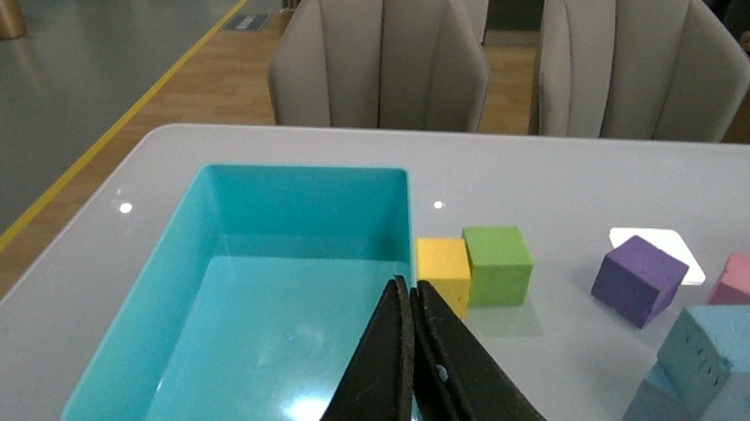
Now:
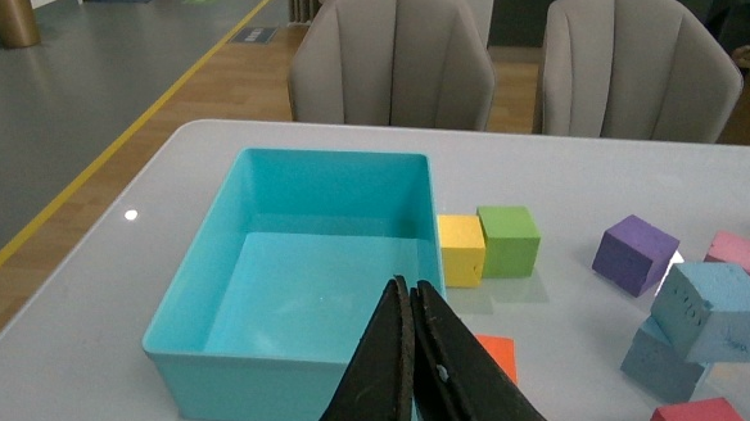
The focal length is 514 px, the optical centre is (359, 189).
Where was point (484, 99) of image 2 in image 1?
[477, 94]
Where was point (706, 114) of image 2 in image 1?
[714, 107]
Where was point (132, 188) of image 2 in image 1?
[94, 202]
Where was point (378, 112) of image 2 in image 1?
[365, 107]
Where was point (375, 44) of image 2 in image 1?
[358, 38]
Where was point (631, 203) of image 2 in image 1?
[634, 214]
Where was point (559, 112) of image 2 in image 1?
[556, 107]
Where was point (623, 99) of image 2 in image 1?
[626, 93]
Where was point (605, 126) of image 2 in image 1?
[606, 122]
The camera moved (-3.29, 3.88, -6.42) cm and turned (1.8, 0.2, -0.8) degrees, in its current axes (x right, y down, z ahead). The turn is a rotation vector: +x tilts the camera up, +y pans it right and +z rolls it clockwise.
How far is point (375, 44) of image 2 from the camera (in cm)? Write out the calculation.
In image 1: (358, 38)
Lens distortion: small
Without the rotation = (358, 38) rotated by (-1.8, -0.2, 0.8) degrees = (358, 55)
Disparity in x = 358 − 375 = -17 px
Pixels from centre = 358 − 359 = -1 px
Depth = (focal length × move right − pixels from centre × move ahead) ÷ disparity = (514 × (-3.29) − (-1) × (-6.42)) ÷ (-17) = (-1691.06 − 6.42) ÷ (-17) = -1697.48 ÷ (-17) = 99.9 cm
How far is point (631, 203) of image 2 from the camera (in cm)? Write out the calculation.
In image 1: (634, 214)
Lens distortion: small
Without the rotation = (634, 214) rotated by (-1.8, -0.2, 0.8) degrees = (632, 234)
Disparity in y = 234 − 203 = 31 px
Pixels from centre = 234 − 189 = 45 px
Depth = (focal length × move down − pixels from centre × move ahead) ÷ disparity = (514 × 3.88 − 45 × (-6.42)) ÷ 31 = (1994.32 − (-288.9)) ÷ 31 = 2283.22 ÷ 31 = 73.7 cm
